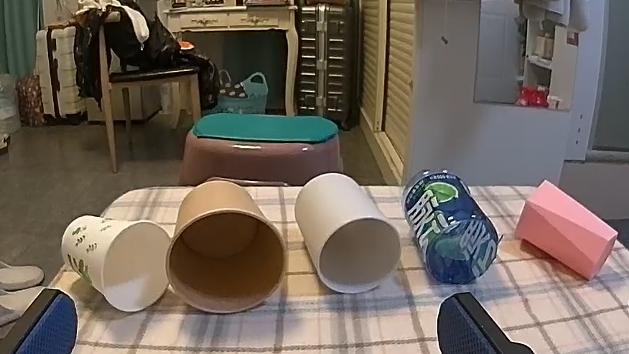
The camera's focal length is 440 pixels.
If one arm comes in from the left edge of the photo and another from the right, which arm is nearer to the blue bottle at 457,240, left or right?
right

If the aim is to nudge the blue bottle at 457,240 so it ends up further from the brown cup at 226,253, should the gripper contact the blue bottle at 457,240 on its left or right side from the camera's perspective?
left

